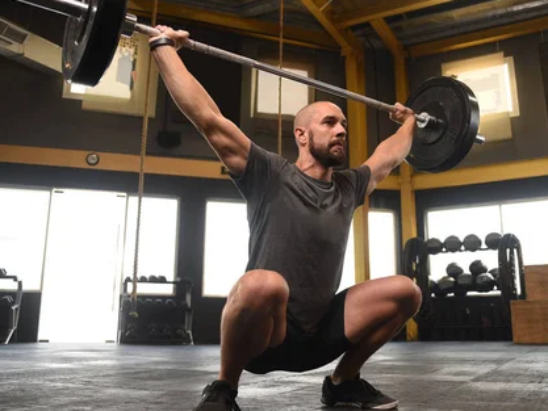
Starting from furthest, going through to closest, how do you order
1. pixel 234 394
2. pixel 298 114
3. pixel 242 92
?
pixel 242 92 > pixel 298 114 > pixel 234 394

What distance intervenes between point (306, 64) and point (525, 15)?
3.11 metres

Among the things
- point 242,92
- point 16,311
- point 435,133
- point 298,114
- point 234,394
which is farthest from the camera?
point 242,92

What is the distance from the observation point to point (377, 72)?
8.19 m

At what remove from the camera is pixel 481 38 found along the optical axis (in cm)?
762

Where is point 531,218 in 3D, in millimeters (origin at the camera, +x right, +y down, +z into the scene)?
(3390, 173, 7017)

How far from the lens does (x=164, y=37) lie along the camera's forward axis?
152 centimetres

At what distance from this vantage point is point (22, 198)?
6615 millimetres

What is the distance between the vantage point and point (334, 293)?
141cm

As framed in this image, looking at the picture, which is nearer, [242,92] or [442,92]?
[442,92]

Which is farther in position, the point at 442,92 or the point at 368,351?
the point at 442,92

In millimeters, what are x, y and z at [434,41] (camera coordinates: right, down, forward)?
(2415, -2473, 8018)

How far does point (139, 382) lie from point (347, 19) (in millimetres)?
6069

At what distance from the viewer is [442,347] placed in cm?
521

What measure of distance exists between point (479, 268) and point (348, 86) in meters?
3.09

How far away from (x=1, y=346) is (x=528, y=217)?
6.29m

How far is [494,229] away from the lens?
7.21 m

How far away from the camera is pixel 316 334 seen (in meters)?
1.34

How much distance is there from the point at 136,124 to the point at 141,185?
3.99 meters

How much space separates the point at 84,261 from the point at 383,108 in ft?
17.6

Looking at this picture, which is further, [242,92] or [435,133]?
[242,92]

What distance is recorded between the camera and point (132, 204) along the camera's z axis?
6.90 metres

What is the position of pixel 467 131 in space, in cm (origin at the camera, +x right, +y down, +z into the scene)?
(80, -31, 221)
